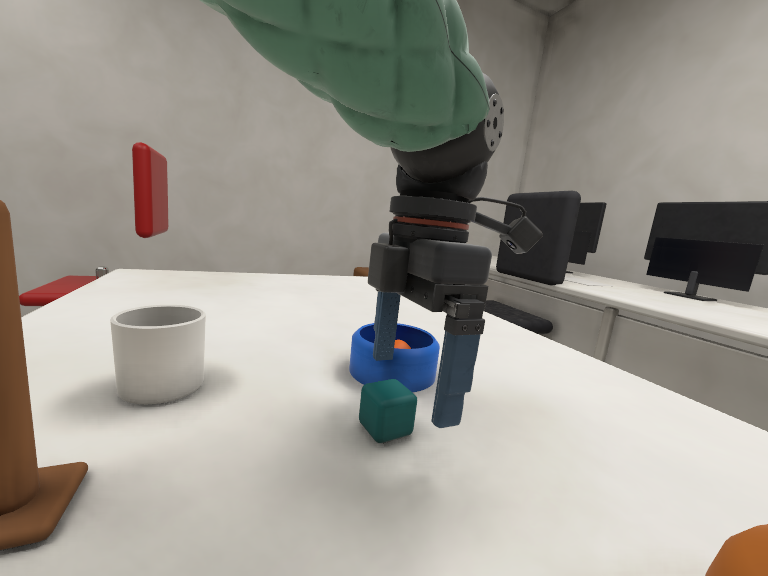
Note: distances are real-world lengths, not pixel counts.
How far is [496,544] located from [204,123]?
300.9 cm

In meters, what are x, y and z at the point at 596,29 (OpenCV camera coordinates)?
(1.874, -2.280, 2.957)

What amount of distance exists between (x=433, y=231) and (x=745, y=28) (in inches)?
128.80

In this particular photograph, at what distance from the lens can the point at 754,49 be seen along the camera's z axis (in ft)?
6.705

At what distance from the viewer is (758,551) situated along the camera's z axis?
0.465 ft

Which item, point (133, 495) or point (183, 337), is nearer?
point (133, 495)

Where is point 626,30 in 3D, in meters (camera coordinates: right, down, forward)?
(1.971, -2.093, 2.726)

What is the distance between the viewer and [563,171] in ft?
10.612

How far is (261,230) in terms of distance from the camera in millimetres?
2798

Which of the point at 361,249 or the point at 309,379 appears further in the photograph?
the point at 361,249

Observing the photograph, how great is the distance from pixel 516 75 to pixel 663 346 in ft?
10.413

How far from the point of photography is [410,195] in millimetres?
255

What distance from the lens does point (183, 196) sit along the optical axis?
2.533 metres

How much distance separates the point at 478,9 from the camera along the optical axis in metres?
3.112

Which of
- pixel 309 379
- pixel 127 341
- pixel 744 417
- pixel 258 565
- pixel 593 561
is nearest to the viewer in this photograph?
pixel 258 565

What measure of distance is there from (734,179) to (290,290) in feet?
9.351

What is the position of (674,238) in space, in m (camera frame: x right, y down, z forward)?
(1.587, -0.270, 1.832)

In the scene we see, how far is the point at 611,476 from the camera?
27.5cm

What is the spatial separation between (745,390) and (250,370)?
158.9 centimetres

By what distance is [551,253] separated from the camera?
69.32 inches

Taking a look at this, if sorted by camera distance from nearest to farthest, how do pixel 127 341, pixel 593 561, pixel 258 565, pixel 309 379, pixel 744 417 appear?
pixel 258 565 < pixel 593 561 < pixel 127 341 < pixel 309 379 < pixel 744 417

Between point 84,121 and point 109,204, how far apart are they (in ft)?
1.763

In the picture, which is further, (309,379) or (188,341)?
(309,379)
